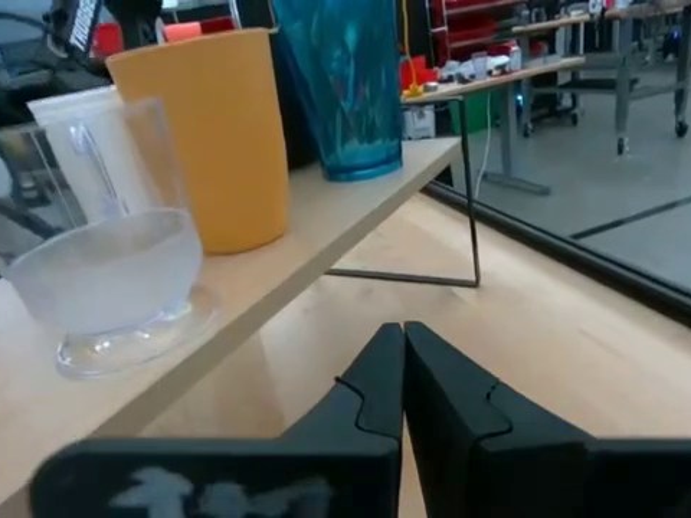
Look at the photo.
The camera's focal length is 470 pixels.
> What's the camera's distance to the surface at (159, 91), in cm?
The depth is 21.4cm.
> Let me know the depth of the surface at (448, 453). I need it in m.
Somewhere near 0.068m.
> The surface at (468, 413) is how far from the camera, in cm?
Roughly 6.3cm from the viewpoint.
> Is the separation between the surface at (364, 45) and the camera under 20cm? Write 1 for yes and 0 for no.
0
